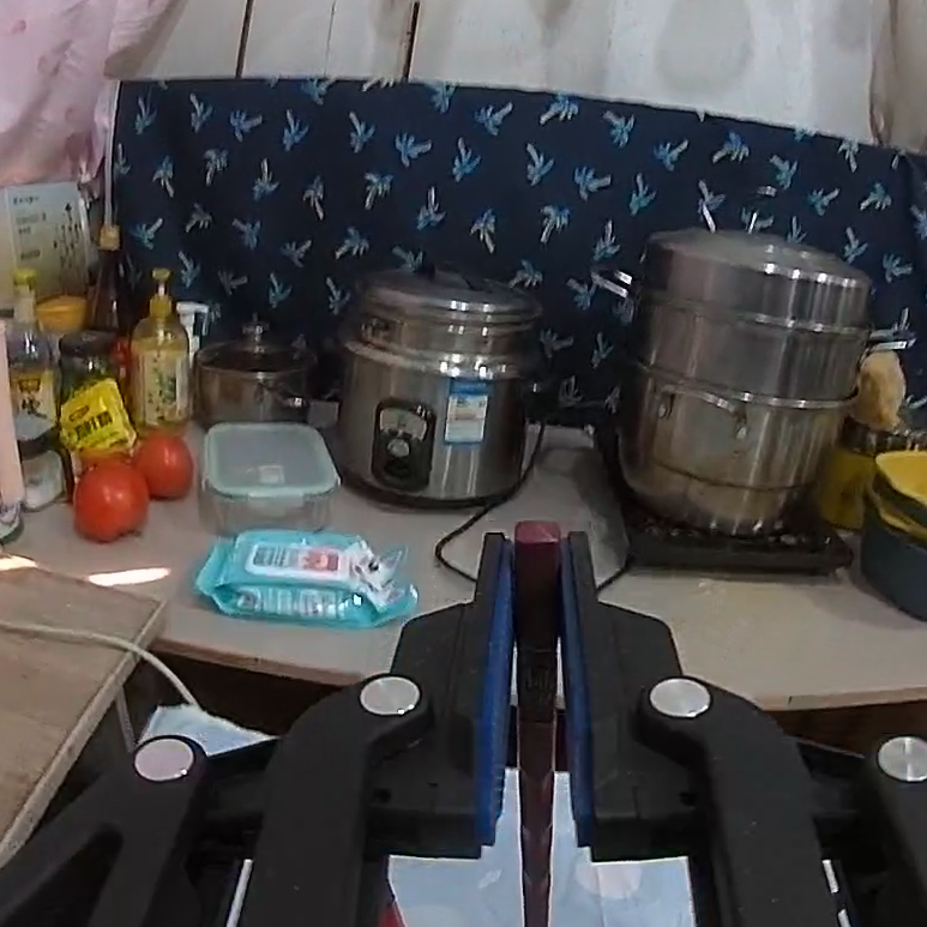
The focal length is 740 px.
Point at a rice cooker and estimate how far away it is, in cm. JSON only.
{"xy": [439, 385], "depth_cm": 82.4}
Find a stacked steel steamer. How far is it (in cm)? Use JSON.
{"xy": [744, 372], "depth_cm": 75.3}
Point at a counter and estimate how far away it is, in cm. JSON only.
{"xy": [751, 638], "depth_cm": 68.5}
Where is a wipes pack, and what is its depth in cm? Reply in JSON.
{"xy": [300, 570], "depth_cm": 62.5}
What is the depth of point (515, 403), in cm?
88.4
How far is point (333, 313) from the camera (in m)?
1.110
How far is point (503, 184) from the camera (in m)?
1.050
